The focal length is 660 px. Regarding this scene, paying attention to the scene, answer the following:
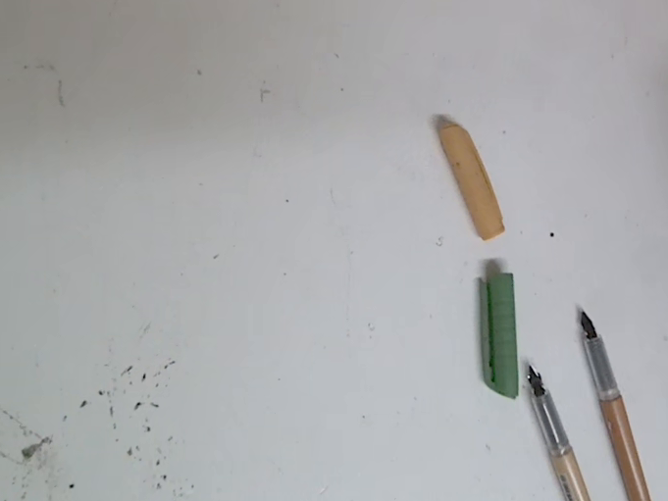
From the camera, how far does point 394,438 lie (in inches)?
12.19

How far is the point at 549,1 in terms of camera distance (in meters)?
0.364

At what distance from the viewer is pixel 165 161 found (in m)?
0.291

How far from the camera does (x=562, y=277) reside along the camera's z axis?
34.7cm

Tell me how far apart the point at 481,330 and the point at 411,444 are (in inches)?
2.45

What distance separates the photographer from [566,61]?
36.3 cm

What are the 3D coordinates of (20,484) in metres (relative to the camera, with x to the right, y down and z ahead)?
(-0.110, 0.078, 0.266)

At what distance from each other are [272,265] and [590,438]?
0.628 ft

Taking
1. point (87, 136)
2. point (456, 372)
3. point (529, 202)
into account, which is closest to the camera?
point (87, 136)

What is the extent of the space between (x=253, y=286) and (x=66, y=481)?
0.313 feet

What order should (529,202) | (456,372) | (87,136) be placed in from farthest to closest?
(529,202) → (456,372) → (87,136)

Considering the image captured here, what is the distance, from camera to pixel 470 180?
0.329 metres

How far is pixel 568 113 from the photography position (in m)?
0.359

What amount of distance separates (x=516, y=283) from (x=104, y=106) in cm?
21.0

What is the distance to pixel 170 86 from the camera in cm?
29.4

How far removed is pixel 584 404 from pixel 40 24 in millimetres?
307

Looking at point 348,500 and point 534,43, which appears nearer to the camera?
point 348,500

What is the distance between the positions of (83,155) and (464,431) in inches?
8.11

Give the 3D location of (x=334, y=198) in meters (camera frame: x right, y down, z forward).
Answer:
(0.003, -0.024, 0.312)

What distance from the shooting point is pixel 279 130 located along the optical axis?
1.007ft

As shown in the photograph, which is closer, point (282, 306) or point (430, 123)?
point (282, 306)

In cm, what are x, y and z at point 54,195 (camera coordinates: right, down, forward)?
(-10.6, -2.1, 27.7)

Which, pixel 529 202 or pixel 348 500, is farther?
pixel 529 202
